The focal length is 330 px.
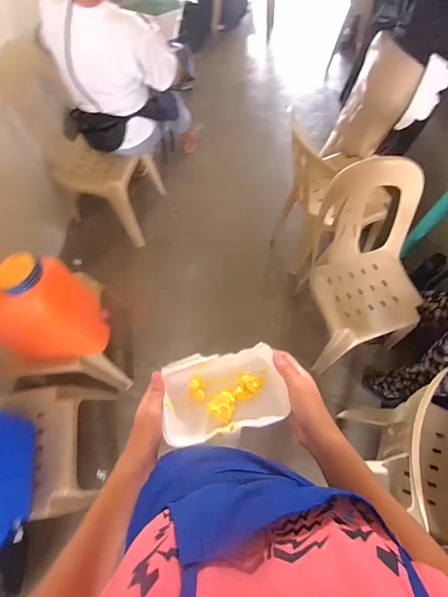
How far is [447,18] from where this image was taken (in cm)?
92.9

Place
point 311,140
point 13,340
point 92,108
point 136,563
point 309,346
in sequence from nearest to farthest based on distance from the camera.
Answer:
point 136,563 < point 13,340 < point 92,108 < point 309,346 < point 311,140

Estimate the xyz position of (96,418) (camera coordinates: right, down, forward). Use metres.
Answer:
(-0.470, 0.441, 1.203)

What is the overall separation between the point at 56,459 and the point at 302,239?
4.332ft

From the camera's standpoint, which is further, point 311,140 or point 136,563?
point 311,140

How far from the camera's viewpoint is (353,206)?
1.17 m

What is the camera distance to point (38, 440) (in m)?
1.02

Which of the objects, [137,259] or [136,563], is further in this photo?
[137,259]

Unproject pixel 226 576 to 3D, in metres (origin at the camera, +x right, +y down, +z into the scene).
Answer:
(0.002, 0.206, 0.242)

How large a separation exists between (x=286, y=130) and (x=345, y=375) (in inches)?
50.71

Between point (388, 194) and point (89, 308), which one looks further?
point (388, 194)

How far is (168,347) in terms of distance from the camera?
1.85 m

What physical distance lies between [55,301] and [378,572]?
0.99 metres

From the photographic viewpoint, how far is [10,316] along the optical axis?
2.977 feet

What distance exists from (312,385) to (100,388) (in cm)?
100.4

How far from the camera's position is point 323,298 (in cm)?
123.4

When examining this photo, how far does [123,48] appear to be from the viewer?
1168 mm

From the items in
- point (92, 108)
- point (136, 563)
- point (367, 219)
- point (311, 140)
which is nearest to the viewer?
point (136, 563)

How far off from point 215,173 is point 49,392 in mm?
1447

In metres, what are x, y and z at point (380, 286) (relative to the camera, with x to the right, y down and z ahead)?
(0.610, -0.047, 1.272)

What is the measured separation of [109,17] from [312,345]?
153.1cm

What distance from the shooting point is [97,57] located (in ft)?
3.83

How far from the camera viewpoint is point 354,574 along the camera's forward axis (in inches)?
9.23
